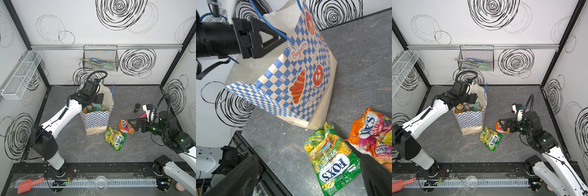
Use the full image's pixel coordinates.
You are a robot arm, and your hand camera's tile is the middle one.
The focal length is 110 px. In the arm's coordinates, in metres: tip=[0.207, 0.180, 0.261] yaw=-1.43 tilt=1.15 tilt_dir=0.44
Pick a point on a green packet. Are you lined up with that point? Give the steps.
Green packet: at (332, 158)
Spot straight below the gripper: (364, 170)
Offset right in the picture: about -0.068 m
Offset up in the picture: about 0.027 m
Picture right, in the arm's axes = (cos(yaw), sin(yaw)) = (cos(-1.43), sin(-1.43)) = (0.140, -0.990)
Picture up, in the arm's axes = (-sin(yaw), cos(yaw)) = (0.990, 0.140)
Move = offset right * picture right + offset up * picture up = -0.068 * (0.140, -0.990) + 0.027 * (0.990, 0.140) = (0.017, 0.071) m
New position = tip + move = (0.207, 0.180) + (0.017, 0.071) = (0.224, 0.251) m
Length of the move = sqrt(0.017^2 + 0.071^2) = 0.073 m
Lined up (within 0.02 m)? 0.073 >= 0.02, so no
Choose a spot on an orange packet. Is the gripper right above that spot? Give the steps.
Orange packet: at (389, 140)
Spot straight below the gripper: (364, 170)
Offset right in the picture: about 0.071 m
Offset up in the picture: about 0.044 m
Picture right, in the arm's axes = (cos(yaw), sin(yaw)) = (cos(-1.43), sin(-1.43)) = (0.140, -0.990)
Picture up, in the arm's axes = (-sin(yaw), cos(yaw)) = (0.990, 0.140)
Move = offset right * picture right + offset up * picture up = 0.071 * (0.140, -0.990) + 0.044 * (0.990, 0.140) = (0.053, -0.064) m
New position = tip + move = (0.207, 0.180) + (0.053, -0.064) = (0.260, 0.116) m
Length of the move = sqrt(0.053^2 + (-0.064)^2) = 0.083 m
Lined up (within 0.02 m)? 0.083 >= 0.02, so no
